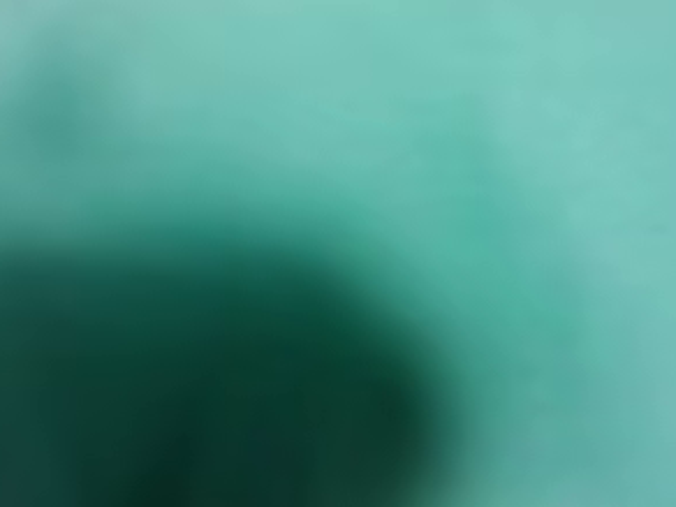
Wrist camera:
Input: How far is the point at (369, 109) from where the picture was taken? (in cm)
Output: 10.9
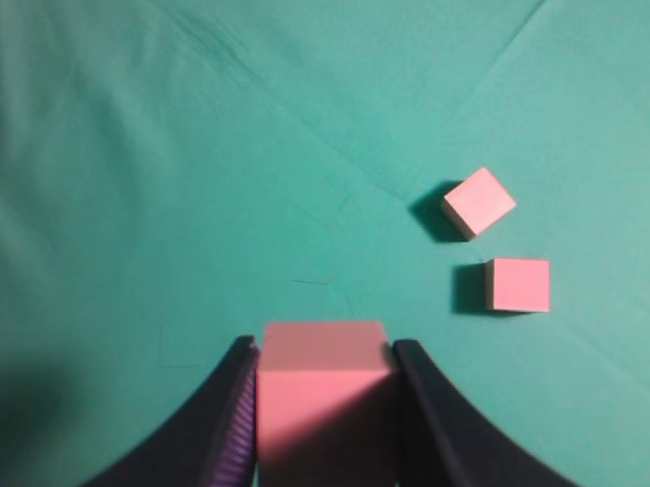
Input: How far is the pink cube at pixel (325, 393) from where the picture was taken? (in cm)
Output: 10.2
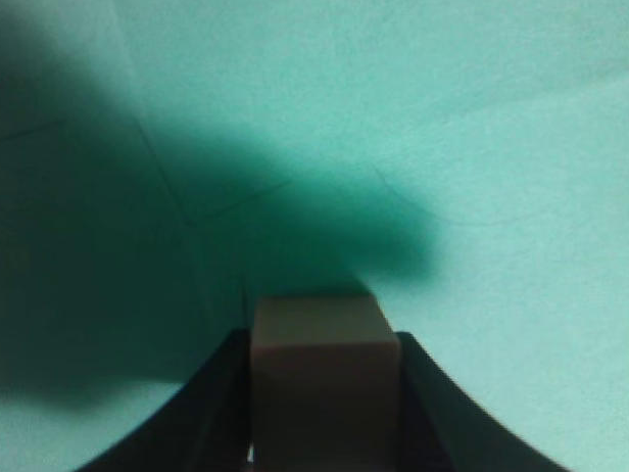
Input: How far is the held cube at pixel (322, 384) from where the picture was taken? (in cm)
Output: 10.1
